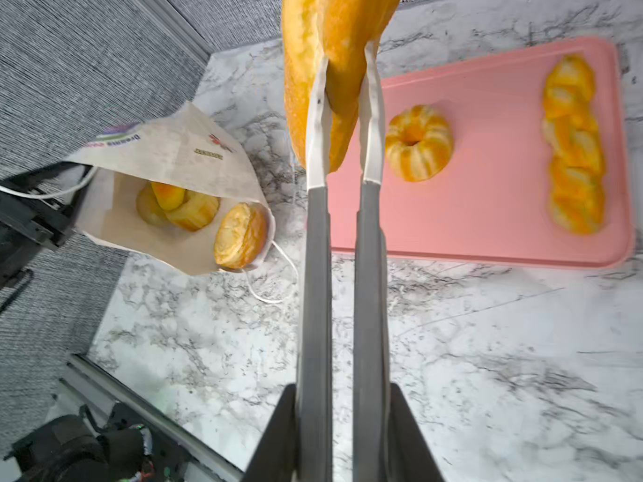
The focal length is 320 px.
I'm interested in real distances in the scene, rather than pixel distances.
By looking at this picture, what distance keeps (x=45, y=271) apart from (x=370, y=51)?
79.9cm

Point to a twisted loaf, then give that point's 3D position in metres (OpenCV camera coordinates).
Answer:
(575, 148), at (0.262, -0.090, 0.299)

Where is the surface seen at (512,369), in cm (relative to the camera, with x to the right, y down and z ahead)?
(19.2, 12.0, 30.8)

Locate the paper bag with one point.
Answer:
(181, 152)

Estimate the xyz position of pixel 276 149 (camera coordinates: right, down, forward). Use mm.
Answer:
(-81, -160, 579)

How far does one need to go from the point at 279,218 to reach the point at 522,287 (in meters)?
0.359

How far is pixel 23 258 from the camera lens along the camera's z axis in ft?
1.123

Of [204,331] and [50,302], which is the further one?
[50,302]

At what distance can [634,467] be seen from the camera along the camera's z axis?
24.8 centimetres

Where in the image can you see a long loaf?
(336,26)

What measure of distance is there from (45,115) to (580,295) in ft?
2.935

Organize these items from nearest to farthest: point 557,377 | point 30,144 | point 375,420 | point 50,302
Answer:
1. point 375,420
2. point 557,377
3. point 30,144
4. point 50,302

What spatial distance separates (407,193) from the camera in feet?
1.366

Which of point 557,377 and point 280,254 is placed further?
point 280,254

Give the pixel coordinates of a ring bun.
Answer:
(418, 143)

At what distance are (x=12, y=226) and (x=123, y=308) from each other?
390 mm

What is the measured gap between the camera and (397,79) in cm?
46.9

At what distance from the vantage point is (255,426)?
0.440 m

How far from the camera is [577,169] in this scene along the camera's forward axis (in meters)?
0.293

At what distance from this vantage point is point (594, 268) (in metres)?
0.279

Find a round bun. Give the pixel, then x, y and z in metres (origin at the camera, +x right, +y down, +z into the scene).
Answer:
(242, 235), at (-0.114, -0.009, 0.471)

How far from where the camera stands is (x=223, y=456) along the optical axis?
0.454 metres
